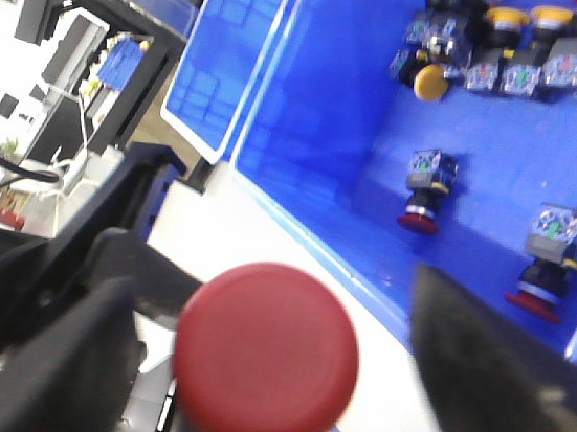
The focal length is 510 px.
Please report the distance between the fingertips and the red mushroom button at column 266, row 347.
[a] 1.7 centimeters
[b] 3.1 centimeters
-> [a] 1.7 centimeters
